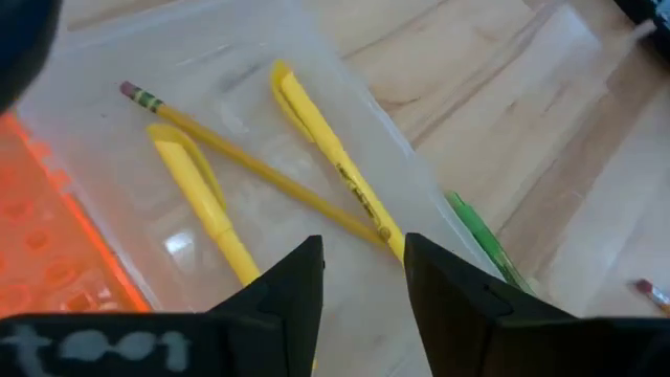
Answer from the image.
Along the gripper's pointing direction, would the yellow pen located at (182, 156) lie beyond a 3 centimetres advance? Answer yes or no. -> yes
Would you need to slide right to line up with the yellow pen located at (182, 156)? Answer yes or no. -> no
